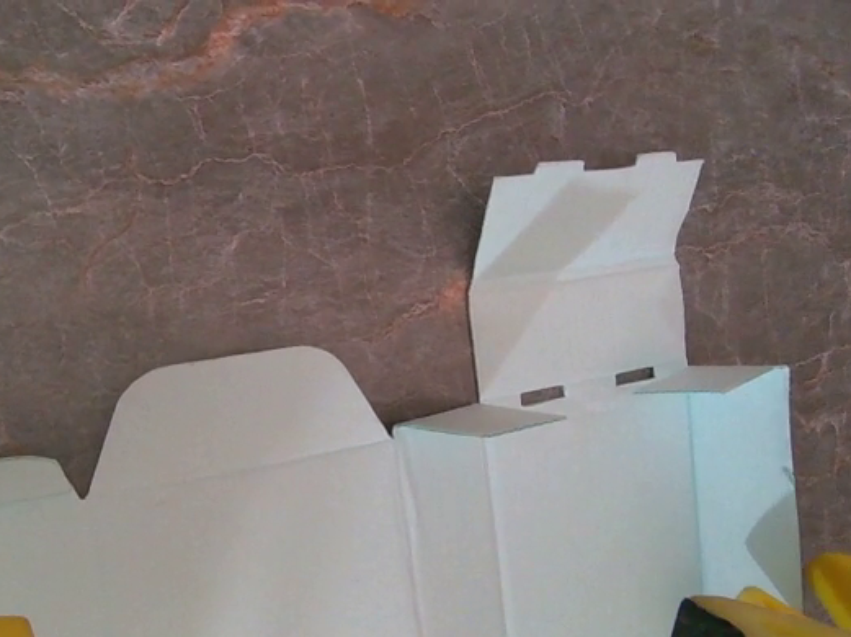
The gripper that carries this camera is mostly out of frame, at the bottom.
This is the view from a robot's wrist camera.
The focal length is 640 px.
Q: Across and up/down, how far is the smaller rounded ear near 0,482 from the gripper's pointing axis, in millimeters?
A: 103 millimeters to the left; 33 millimeters down
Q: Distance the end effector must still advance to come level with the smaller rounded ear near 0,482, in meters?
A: about 0.087 meters
